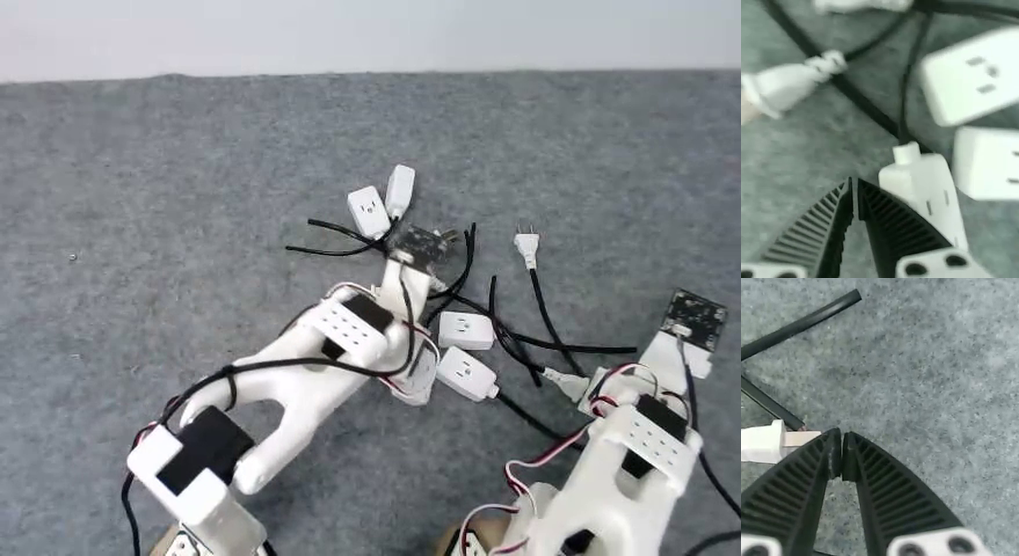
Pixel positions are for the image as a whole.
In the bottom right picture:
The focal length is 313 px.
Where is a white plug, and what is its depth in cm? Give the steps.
Pixel: (748, 445)
Endpoints: (749, 427), (756, 462)
Size in pixels = √((756 − 749)² + (462 − 427)²) = 36 px
True size ≈ 1.4 cm
Depth = focal length × true size ÷ size in pixels = 313 × 1.4 ÷ 36 = 12.2 cm
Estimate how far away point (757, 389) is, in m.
0.138
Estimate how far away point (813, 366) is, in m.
0.142
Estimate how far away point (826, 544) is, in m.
0.144
